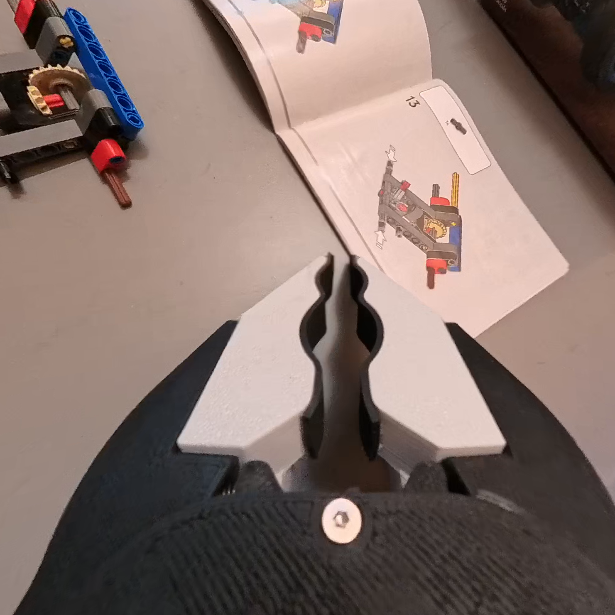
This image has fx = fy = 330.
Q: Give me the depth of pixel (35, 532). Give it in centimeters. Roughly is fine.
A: 13 centimeters
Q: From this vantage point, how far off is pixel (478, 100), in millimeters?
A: 183 millimeters
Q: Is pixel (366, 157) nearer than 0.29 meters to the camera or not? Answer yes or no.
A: Yes
